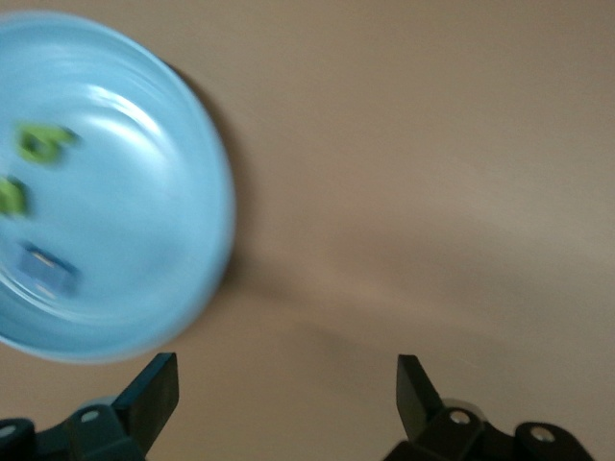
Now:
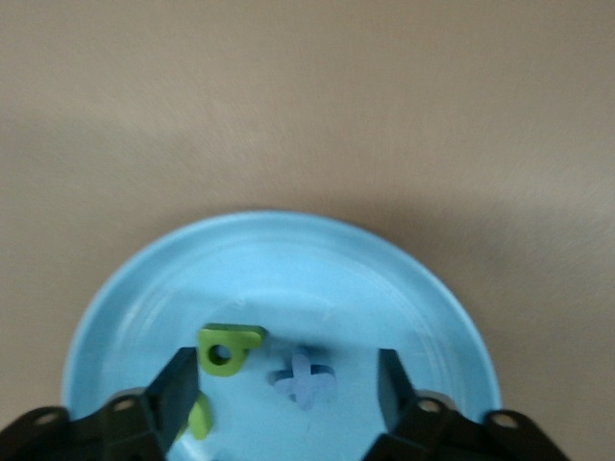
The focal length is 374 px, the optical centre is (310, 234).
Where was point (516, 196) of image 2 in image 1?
[284, 53]
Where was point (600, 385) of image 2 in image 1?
[339, 219]
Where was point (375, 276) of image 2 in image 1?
[160, 96]
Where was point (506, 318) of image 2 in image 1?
[271, 154]
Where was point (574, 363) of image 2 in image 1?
[321, 198]
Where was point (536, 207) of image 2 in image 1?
[299, 64]
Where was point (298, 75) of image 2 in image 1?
out of view
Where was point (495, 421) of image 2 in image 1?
on the gripper
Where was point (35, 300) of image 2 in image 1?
out of view
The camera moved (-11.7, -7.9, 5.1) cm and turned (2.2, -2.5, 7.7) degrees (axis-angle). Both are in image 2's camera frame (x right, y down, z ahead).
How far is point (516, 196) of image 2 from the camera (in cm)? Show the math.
Match in image 1: (284, 53)
Lens distortion: small
With the camera's turn undone = (284, 53) rotated by (-2.2, 2.5, -7.7) degrees = (278, 75)
Shift in x = 278 - 516 = -238 px
Pixels from centre = 278 - 310 = -32 px
Depth = (focal length * move right - pixels from centre * move ahead) / shift = (374 * (-11.7) - (-32) * 5.1) / (-238) = (-4375.8 - (-163.2)) / (-238) = -4212.6 / (-238) = 17.7 cm
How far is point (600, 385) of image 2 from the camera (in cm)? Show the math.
Match in image 1: (339, 219)
Lens distortion: small
With the camera's turn undone = (339, 219) rotated by (-2.2, 2.5, -7.7) degrees = (354, 228)
Shift in x = 354 - 600 = -246 px
Pixels from centre = 354 - 310 = 44 px
Depth = (focal length * move right - pixels from centre * move ahead) / shift = (374 * (-11.7) - 44 * 5.1) / (-246) = (-4375.8 - 224.4) / (-246) = -4600.2 / (-246) = 18.7 cm
